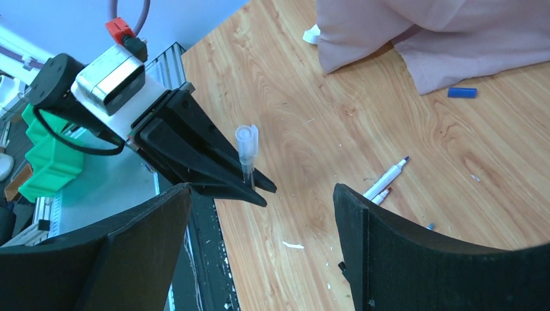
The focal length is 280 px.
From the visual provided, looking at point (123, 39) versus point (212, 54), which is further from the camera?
point (212, 54)

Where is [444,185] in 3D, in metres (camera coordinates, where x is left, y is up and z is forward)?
(-0.206, -0.038, 0.331)

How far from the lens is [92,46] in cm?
67.9

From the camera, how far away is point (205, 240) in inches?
18.53

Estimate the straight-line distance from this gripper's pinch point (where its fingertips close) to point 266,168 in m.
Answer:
0.315

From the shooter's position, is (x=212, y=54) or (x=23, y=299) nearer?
(x=23, y=299)

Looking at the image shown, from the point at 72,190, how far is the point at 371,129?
761 mm

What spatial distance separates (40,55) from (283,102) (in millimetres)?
344

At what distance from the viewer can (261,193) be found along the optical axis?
446mm

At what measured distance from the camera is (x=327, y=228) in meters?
0.381

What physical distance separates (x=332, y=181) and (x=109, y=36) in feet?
2.111

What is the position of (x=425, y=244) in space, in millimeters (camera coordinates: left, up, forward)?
(-38, -22, 68)

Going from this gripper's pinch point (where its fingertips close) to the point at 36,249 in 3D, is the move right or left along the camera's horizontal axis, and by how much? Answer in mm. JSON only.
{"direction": "left", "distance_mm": 42}

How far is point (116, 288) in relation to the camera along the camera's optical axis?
8.0 cm

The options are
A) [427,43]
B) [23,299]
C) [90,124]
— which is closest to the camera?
[23,299]

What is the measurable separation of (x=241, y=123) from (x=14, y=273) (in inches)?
19.05

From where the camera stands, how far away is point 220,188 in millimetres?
279

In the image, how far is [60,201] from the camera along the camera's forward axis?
2.434 feet

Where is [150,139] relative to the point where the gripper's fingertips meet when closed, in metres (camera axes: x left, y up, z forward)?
(0.093, 0.031, 0.077)

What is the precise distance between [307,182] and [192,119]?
0.733ft

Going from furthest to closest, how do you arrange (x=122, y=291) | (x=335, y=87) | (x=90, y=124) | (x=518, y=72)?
(x=335, y=87) → (x=518, y=72) → (x=90, y=124) → (x=122, y=291)

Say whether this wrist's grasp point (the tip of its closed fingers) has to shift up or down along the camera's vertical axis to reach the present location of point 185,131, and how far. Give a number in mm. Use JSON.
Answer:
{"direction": "up", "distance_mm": 40}

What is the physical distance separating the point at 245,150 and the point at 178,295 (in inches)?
14.95

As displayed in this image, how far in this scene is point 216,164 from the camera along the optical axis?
0.252m

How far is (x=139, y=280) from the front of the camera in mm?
93

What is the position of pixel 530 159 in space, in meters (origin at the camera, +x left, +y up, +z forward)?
(-0.282, -0.006, 0.301)
